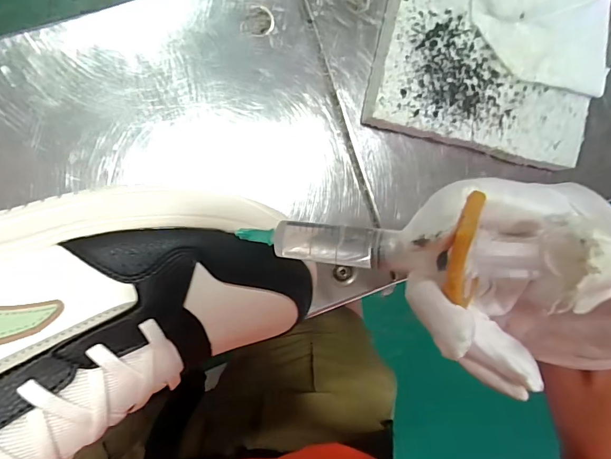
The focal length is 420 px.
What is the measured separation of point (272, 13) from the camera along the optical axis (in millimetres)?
283

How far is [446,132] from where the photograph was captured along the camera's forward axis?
0.971 ft

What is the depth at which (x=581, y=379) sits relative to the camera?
0.794 ft

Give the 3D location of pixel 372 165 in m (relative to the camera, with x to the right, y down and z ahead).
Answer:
(0.046, -0.045, 0.300)

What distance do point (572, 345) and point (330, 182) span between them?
0.161 metres

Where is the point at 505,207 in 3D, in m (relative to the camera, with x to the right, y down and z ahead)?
(0.076, -0.008, 0.170)

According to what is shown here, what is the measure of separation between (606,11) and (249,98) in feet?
0.852

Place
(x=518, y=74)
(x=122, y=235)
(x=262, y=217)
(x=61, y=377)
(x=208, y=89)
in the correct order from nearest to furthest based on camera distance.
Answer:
(x=61, y=377)
(x=122, y=235)
(x=262, y=217)
(x=208, y=89)
(x=518, y=74)

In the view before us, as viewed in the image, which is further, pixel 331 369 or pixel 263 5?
pixel 331 369

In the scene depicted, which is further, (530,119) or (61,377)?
(530,119)

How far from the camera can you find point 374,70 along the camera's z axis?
29.3 cm

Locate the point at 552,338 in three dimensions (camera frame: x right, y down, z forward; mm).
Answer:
(114, 51, 207)

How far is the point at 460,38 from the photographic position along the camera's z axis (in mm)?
300

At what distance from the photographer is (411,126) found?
0.289m

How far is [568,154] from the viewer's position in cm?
32.0

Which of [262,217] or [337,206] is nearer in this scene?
[262,217]

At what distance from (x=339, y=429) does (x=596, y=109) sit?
348 millimetres

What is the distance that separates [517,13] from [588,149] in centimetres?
12.7

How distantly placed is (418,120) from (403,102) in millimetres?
16

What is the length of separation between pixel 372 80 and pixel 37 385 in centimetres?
26.1

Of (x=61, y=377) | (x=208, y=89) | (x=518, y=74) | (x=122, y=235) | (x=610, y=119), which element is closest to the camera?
(x=61, y=377)

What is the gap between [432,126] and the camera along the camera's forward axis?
0.293 meters

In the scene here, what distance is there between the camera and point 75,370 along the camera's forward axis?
0.526 ft
